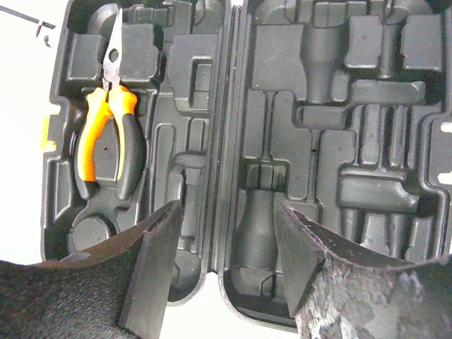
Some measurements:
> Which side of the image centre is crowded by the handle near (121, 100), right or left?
left
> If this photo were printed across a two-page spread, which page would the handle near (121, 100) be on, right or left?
left
